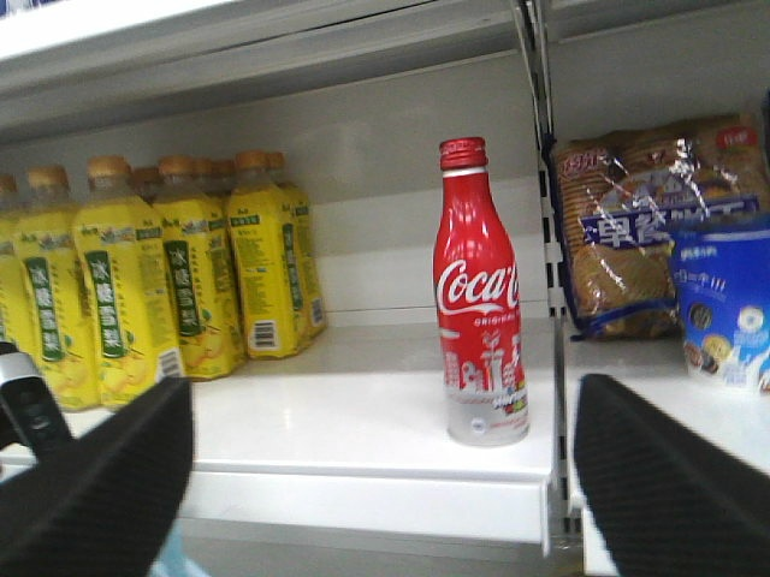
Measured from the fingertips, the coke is 24 centimeters away.
